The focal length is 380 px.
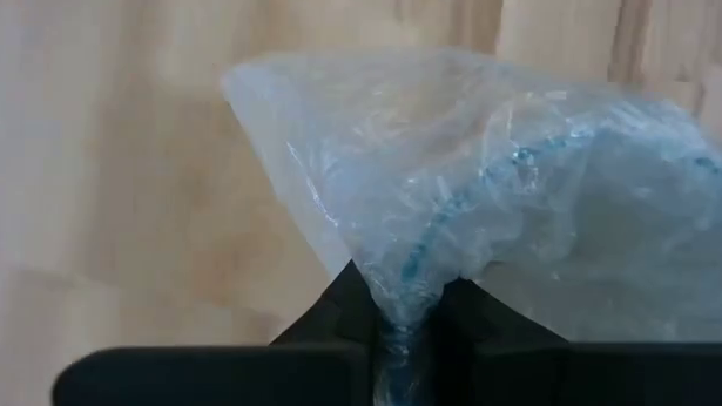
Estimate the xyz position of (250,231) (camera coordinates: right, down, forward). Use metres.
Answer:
(-0.058, 0.015, 0.200)

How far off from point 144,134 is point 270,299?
10.7 cm

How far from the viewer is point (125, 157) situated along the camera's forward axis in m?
0.193

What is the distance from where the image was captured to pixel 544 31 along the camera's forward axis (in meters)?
0.216

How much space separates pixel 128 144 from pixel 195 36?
2.59 inches

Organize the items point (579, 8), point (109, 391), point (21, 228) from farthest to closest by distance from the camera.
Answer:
point (579, 8) > point (21, 228) > point (109, 391)

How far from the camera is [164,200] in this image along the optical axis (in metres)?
0.195

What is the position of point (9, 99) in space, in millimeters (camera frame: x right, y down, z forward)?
(-175, -52, 188)

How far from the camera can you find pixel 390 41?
0.207 meters

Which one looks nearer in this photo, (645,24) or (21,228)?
(21,228)

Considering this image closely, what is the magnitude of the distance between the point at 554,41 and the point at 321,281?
0.190 meters

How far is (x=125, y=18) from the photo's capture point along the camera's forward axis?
0.194 meters

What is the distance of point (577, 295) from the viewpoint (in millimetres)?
121

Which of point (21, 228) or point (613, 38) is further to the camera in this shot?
point (613, 38)

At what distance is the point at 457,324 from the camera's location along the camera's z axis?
0.210ft

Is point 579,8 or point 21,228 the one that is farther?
point 579,8

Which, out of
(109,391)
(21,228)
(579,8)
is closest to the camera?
(109,391)

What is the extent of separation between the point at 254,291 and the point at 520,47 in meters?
0.200

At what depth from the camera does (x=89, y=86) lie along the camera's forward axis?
192 mm

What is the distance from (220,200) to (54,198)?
0.266ft

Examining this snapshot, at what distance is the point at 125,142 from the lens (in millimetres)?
194

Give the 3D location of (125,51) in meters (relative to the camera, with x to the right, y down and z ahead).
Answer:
(-0.121, -0.078, 0.194)

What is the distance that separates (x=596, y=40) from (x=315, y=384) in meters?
0.259
